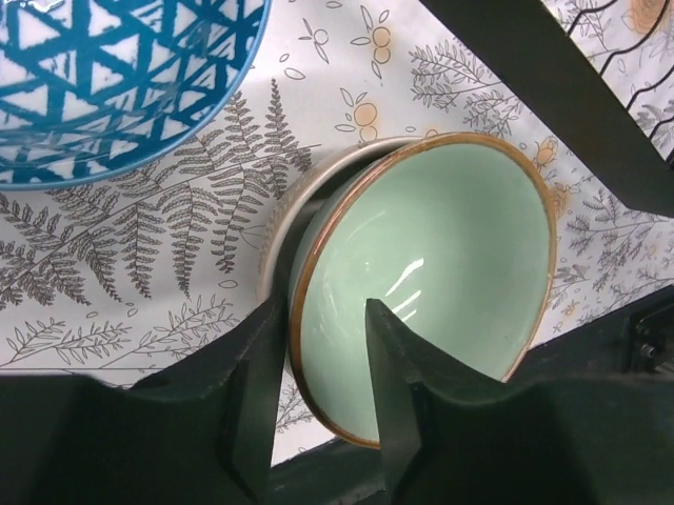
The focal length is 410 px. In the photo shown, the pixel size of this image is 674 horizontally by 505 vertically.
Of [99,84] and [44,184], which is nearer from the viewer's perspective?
[44,184]

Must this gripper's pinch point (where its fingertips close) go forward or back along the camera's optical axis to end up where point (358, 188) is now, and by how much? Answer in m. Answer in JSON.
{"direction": "back", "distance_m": 0.025}

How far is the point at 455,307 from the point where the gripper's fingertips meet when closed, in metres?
0.07

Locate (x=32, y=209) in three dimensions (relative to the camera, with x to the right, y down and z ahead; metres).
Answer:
(-0.120, -0.019, 0.165)

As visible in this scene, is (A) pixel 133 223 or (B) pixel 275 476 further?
(B) pixel 275 476

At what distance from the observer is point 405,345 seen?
9.6 centimetres

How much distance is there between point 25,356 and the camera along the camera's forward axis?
182 mm

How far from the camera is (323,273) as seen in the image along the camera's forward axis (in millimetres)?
170

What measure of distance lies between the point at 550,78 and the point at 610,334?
0.925 ft

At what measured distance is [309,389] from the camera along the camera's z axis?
0.14 m

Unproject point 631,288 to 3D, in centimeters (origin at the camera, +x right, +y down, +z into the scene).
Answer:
(26.0, 2.8, 35.1)

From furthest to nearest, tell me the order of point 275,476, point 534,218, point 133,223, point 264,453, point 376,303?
point 275,476
point 133,223
point 534,218
point 376,303
point 264,453

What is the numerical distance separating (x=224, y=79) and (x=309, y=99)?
97mm

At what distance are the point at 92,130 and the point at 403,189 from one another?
10.7 centimetres

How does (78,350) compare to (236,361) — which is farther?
(78,350)

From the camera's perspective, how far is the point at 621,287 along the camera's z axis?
1.130ft

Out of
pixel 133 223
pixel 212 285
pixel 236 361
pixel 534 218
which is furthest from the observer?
pixel 212 285

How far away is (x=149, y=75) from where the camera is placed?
4.80 inches

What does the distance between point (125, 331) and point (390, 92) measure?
6.91 inches

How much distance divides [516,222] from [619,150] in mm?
91

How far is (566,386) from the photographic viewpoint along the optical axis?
3.4 centimetres

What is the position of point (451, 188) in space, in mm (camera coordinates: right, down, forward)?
(48, -26, 162)

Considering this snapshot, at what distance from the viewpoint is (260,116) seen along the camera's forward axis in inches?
7.42

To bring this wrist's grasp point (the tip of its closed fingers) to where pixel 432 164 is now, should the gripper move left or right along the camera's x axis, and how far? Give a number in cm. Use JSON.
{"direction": "right", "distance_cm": 3.9}

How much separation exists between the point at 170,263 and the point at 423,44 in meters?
0.17

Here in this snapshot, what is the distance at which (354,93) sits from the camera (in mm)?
202

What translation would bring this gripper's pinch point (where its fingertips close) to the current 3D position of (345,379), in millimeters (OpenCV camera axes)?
(8, 31, 14)
